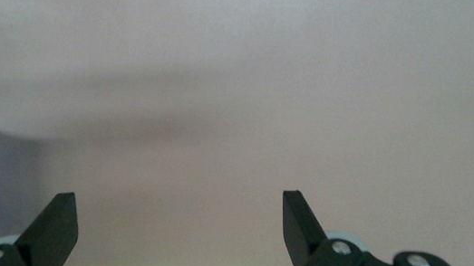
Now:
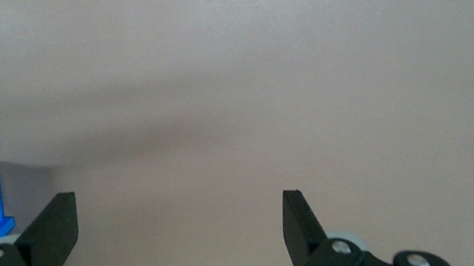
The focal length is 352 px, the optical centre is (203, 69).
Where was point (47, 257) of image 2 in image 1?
on the gripper
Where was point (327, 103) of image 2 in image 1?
[326, 102]
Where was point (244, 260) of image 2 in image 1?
[225, 252]
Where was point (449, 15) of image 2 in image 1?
[460, 26]
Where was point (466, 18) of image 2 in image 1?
out of view
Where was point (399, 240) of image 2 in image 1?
[383, 247]
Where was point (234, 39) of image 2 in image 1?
[238, 27]
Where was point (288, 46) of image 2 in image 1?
[293, 40]
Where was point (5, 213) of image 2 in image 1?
out of view
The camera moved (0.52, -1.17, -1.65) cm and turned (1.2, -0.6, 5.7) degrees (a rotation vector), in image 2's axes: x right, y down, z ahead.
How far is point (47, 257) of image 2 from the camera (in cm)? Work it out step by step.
In image 1: it moves with the camera, so can't triangulate
Estimated depth ≈ 12.2 cm
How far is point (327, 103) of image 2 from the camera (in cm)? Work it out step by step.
In image 1: (326, 102)
Lens distortion: small
Without the rotation = (326, 102) rotated by (-1.2, 0.6, -5.7) degrees = (333, 97)
Disparity in x = 333 - 327 = 6 px, too small to triangulate
Estimated depth ≈ 63.4 cm
